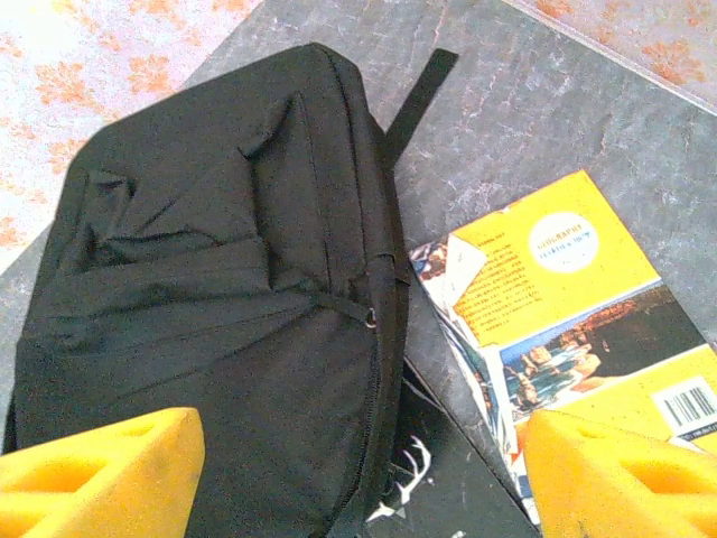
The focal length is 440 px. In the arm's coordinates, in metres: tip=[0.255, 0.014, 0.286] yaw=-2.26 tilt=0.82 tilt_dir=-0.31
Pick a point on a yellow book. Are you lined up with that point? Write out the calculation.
Yellow book: at (560, 291)
Going straight down, the gripper lands at: (493, 406)
Offset right in the image ≈ 0.057 m
Offset up in the image ≈ 0.083 m
Image right, in the arm's axes = (cos(yaw), sin(yaw)) = (cos(-2.26), sin(-2.26)) = (-0.636, -0.772)
Image up, in the arm's axes = (-sin(yaw), cos(yaw)) = (0.772, -0.636)
Move = offset right × image right + offset up × image up = 0.057 × (-0.636, -0.772) + 0.083 × (0.772, -0.636) = (0.028, -0.097) m
Goal = tip + move = (0.255, 0.014) + (0.028, -0.097) = (0.283, -0.083) m
Length of the move = √(0.028² + (-0.097)²) = 0.101 m
Lined up (within 0.02 m)? 0.101 ≥ 0.02, so no
